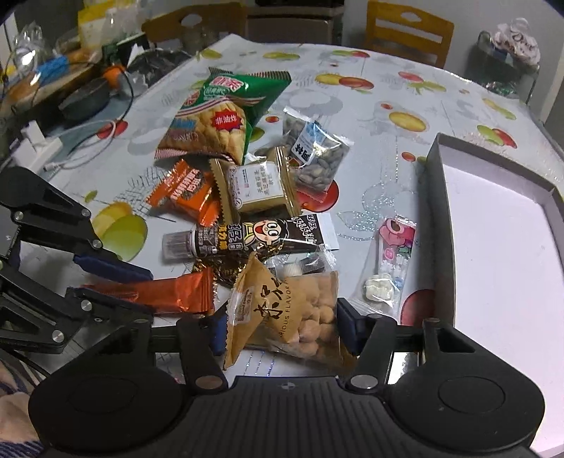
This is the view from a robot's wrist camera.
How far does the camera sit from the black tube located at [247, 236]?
Estimated at 0.187 m.
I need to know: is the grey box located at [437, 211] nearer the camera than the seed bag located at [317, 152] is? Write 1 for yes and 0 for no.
1
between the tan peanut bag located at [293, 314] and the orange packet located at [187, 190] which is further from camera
The orange packet, it's more distant.
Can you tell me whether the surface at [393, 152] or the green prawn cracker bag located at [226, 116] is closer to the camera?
That's the green prawn cracker bag located at [226, 116].
